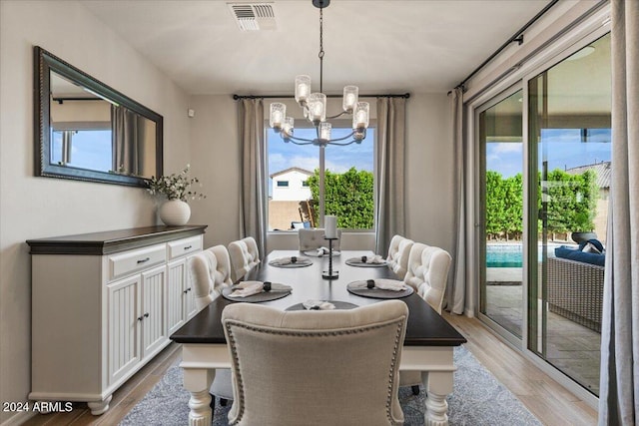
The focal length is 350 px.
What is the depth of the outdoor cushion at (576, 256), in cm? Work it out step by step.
Edges: (554, 251), (605, 260)
Actual span ≈ 34.5 cm
Span in the image = √((605 - 554)² + (260 - 251)²) = 52 px
Depth = focal length · actual span / span in the image = 350 · 34.5 / 52 = 232.2 cm
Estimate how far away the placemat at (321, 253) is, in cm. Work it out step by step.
Edges: (301, 253), (340, 253)
Actual span ≈ 35.2 cm
Span in the image = 340 - 301 = 39 px
Depth = focal length · actual span / span in the image = 350 · 35.2 / 39 = 315.9 cm
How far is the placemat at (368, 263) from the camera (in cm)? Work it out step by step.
Edges: (345, 262), (386, 262)
Actual span ≈ 30.8 cm
Span in the image = 386 - 345 = 41 px
Depth = focal length · actual span / span in the image = 350 · 30.8 / 41 = 262.9 cm
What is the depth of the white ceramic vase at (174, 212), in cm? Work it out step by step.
Edges: (158, 213), (191, 213)
Actual span ≈ 33.2 cm
Span in the image = 191 - 158 = 33 px
Depth = focal length · actual span / span in the image = 350 · 33.2 / 33 = 352.1 cm
